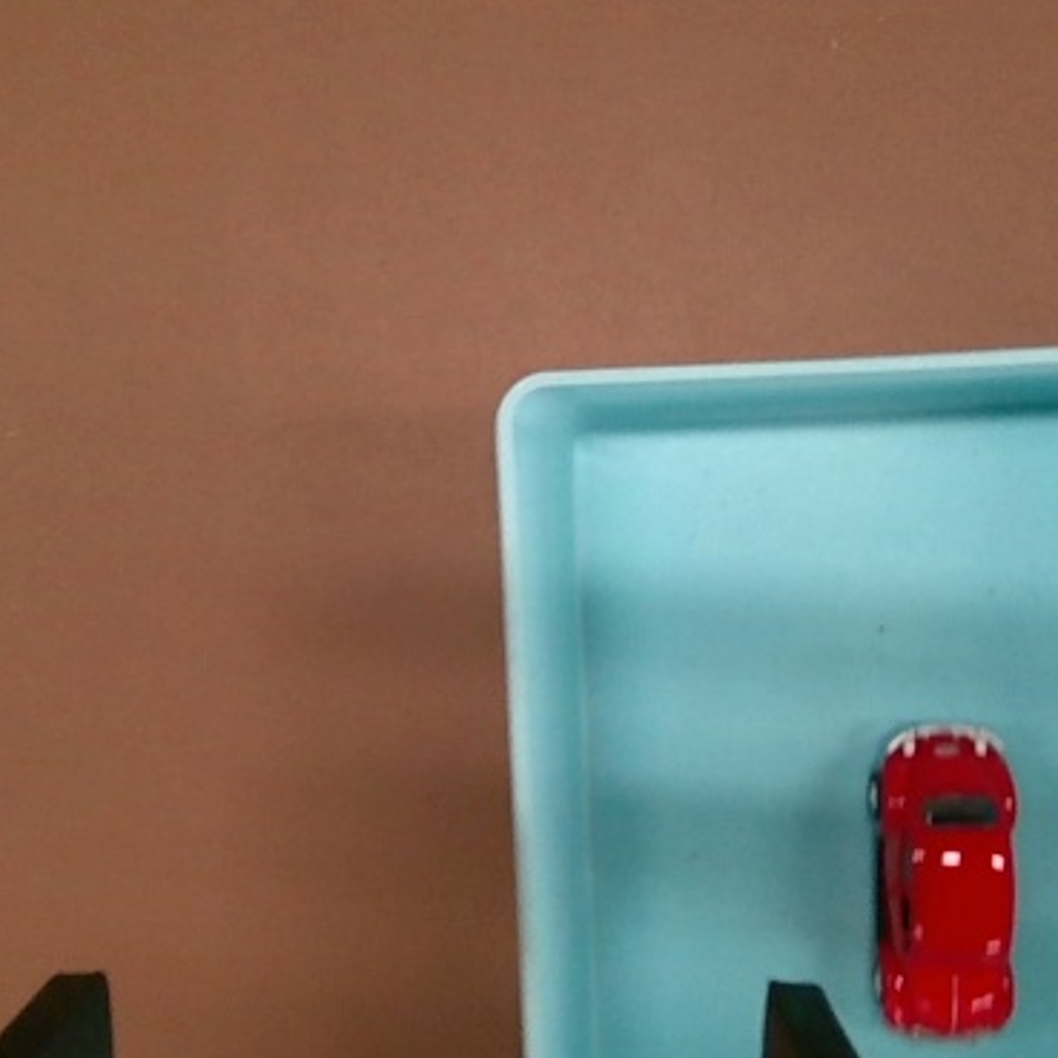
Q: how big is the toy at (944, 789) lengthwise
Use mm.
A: Roughly 105 mm.
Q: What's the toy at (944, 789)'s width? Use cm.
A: My estimate is 4.4 cm.
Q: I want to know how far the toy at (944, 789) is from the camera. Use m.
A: I'd estimate 0.366 m.
